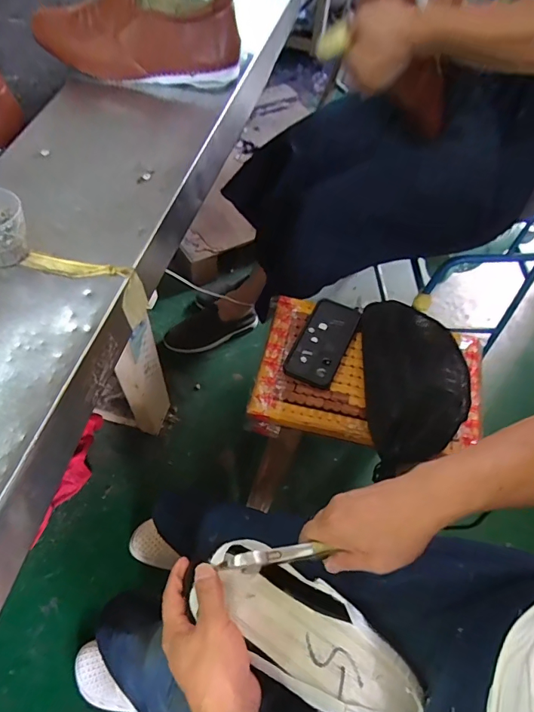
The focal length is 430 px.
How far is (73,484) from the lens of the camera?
983 mm

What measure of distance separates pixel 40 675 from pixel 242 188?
1.107m

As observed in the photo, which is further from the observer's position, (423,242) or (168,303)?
(168,303)

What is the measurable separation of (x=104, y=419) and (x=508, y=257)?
1.029m

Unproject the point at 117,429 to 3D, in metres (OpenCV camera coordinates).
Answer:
(-0.387, 0.202, 1.059)

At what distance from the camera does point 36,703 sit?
71.7cm

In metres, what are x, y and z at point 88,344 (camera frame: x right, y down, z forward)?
(-0.167, -0.005, 0.395)

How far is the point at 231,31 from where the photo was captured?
2.120 feet

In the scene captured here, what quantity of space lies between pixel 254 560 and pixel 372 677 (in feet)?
0.523

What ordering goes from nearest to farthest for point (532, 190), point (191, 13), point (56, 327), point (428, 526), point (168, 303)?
point (428, 526)
point (56, 327)
point (191, 13)
point (532, 190)
point (168, 303)

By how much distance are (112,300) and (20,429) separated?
0.492ft

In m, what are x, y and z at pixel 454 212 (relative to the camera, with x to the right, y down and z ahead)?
(0.341, -0.249, 0.860)

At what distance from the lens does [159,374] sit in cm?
98.1

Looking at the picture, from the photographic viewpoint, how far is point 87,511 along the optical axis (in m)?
0.960

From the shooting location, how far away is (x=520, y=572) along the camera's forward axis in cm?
39.8

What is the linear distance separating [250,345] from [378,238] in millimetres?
533

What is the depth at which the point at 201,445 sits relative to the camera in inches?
43.49

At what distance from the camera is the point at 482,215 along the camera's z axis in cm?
86.5

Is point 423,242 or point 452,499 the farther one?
point 423,242

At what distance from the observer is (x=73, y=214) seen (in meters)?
0.495

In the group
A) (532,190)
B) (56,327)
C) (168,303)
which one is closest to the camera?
(56,327)

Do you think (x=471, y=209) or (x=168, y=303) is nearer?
(x=471, y=209)

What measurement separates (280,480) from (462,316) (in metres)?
0.957
